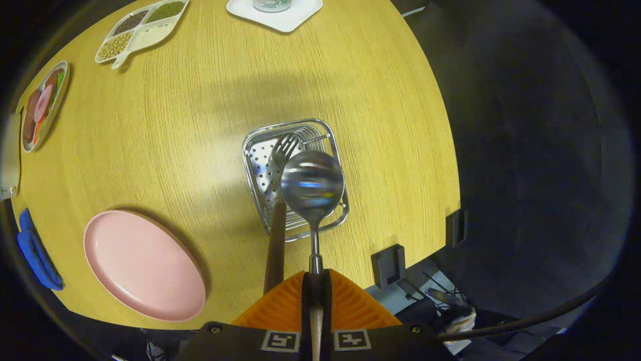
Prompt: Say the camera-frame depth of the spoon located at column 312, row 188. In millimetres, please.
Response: 144 mm

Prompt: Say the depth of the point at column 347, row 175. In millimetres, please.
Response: 302 mm

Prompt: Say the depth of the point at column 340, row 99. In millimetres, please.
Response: 295 mm

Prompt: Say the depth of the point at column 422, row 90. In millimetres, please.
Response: 345 mm

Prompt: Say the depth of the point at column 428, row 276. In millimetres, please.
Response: 1384 mm

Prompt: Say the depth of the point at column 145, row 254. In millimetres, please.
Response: 206 mm

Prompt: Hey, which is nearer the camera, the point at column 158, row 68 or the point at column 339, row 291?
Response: The point at column 339, row 291

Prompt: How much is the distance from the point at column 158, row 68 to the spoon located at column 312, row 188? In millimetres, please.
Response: 307 mm

